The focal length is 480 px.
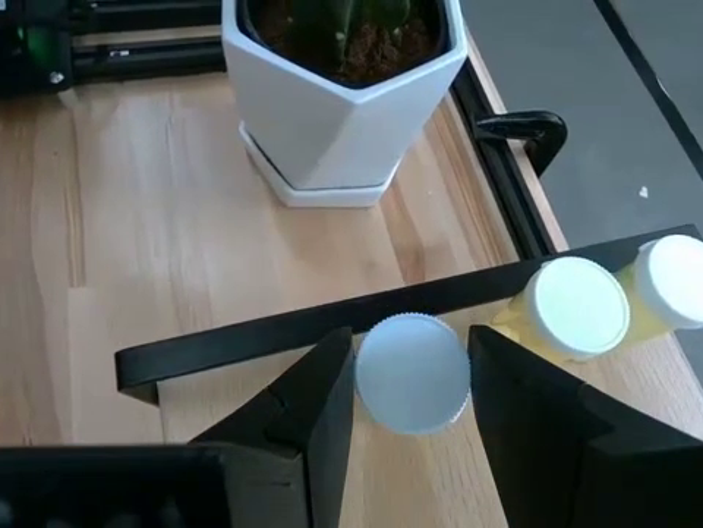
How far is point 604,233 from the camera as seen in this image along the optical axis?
1370 mm

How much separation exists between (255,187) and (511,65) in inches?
59.91

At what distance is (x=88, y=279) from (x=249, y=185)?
4.98 inches

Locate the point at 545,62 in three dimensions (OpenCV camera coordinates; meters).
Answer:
(0.678, -0.703, 1.622)

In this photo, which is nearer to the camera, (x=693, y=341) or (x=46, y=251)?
(x=46, y=251)

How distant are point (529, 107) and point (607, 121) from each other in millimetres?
274

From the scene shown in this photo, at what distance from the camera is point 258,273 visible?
335mm

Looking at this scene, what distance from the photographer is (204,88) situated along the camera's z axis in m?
0.39

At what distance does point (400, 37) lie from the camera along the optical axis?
26.5cm

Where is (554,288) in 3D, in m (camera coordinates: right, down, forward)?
(0.053, 0.006, 0.122)

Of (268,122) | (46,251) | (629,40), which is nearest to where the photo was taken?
(268,122)

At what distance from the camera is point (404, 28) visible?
268mm

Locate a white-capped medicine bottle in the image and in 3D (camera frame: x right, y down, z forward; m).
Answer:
(410, 373), at (0.012, 0.023, 0.098)

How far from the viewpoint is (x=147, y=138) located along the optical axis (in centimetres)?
36.9

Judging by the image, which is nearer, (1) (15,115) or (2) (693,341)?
(1) (15,115)

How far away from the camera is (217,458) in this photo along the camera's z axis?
0.04m

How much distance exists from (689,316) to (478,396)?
7.2 cm

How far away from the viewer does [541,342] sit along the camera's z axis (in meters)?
0.13
